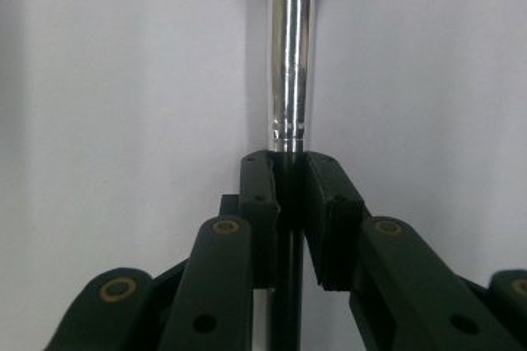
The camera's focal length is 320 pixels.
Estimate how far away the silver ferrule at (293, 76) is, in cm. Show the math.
Actual span ≈ 1.2 cm
Edges: (268, 76), (311, 76)
Apparent span = 311 - 268 = 43 px
Depth = focal length * actual span / apparent span = 320 * 1.2 / 43 = 8.9 cm
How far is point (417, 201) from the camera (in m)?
0.113
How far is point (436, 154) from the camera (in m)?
0.110
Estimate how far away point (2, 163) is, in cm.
11.3
